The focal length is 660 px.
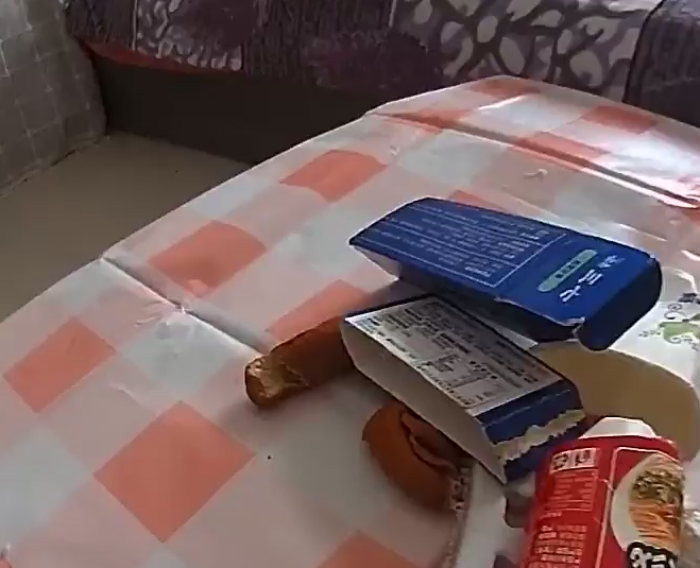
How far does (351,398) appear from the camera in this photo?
288mm

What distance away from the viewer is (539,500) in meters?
0.200

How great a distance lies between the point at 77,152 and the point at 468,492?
133.3cm

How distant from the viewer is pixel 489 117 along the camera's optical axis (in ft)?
1.647

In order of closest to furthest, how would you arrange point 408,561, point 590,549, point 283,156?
point 590,549 → point 408,561 → point 283,156

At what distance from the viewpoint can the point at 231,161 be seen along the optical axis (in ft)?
3.745

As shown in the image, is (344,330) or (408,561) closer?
(408,561)

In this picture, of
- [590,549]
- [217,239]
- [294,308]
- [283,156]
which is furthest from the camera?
[283,156]

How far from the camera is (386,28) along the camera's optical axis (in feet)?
2.417

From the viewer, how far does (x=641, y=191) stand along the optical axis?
39.1cm

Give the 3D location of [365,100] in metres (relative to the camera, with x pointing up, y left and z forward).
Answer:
(0.235, -0.017, 0.810)

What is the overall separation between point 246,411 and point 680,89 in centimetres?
48.3

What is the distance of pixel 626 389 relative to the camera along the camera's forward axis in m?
0.241

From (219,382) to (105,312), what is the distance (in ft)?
0.341

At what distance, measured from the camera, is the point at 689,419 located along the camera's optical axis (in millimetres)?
227

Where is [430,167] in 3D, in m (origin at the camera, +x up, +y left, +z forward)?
(0.082, -0.054, 0.445)

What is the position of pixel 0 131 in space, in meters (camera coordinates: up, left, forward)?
(0.352, 0.706, 1.189)

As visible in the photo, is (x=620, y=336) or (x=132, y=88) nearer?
(x=620, y=336)

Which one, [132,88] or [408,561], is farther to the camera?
[132,88]

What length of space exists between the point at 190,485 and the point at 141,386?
0.238 ft

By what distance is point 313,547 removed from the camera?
229 millimetres

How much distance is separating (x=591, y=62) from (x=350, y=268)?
379mm

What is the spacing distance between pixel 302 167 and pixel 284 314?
165 millimetres
